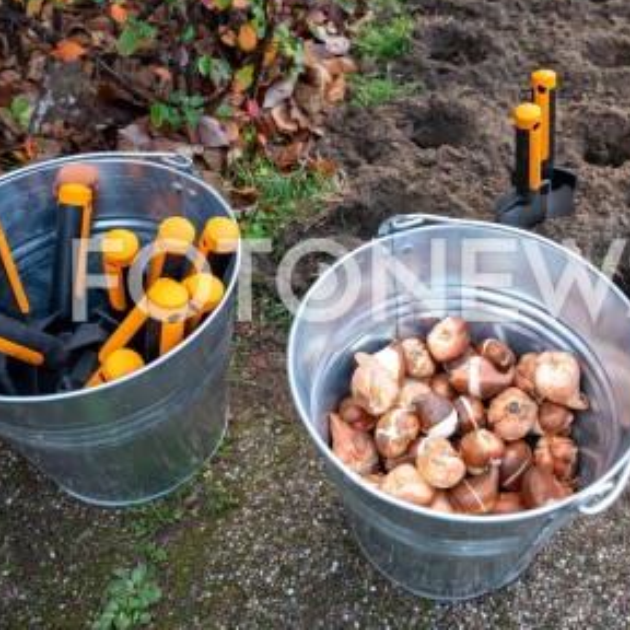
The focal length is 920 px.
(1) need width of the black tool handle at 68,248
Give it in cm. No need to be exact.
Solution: Looks like 3 cm.
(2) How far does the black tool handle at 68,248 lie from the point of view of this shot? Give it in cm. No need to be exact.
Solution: Around 84 cm.
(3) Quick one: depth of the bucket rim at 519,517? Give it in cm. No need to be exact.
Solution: 62 cm or so.
